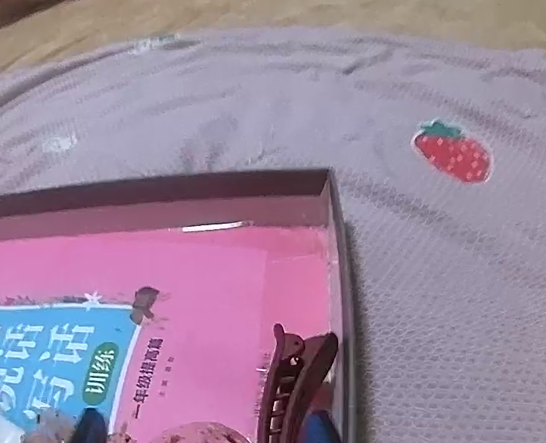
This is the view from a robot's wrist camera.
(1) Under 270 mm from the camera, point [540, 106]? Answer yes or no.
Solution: no
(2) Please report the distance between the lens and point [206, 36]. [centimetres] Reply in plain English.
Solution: In this image, the depth of point [206, 36] is roughly 51.2 cm.
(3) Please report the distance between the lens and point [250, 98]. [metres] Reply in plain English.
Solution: The camera sees point [250, 98] at a depth of 0.388 m.
